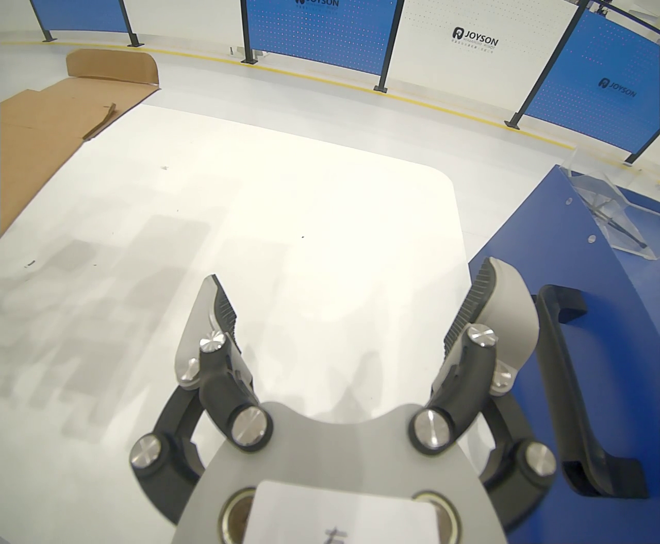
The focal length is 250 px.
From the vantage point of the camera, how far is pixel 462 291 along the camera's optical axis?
12.37 inches

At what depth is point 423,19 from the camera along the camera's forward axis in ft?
7.041

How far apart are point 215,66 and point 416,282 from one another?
3490 mm

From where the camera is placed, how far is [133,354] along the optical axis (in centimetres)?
21.4

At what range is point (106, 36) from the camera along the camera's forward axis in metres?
2.812

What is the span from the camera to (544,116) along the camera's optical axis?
2.394 metres

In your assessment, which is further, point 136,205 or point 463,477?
point 136,205

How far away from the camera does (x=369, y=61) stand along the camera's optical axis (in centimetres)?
250.4

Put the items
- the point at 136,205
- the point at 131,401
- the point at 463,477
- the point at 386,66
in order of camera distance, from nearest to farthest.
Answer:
the point at 463,477 → the point at 131,401 → the point at 136,205 → the point at 386,66

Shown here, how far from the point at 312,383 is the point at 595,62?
3406mm

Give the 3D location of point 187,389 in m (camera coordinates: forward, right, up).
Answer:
(0.080, -0.049, -0.044)

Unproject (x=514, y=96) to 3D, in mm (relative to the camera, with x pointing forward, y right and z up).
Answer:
(2369, 1757, 1594)

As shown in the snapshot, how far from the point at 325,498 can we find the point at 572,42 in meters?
3.342

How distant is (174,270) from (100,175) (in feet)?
0.760

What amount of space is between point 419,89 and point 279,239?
3.007 meters

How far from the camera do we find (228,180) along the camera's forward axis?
0.381m

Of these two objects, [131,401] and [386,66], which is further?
[386,66]

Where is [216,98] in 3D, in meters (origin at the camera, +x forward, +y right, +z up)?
(2.179, -1.074, 1.445)

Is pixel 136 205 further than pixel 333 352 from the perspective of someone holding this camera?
Yes

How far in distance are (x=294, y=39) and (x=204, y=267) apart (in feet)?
10.527

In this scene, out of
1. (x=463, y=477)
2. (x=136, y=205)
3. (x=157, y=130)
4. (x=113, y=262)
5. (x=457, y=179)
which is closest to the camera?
(x=463, y=477)

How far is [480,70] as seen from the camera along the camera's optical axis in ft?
7.578

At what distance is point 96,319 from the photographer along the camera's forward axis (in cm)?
22.6
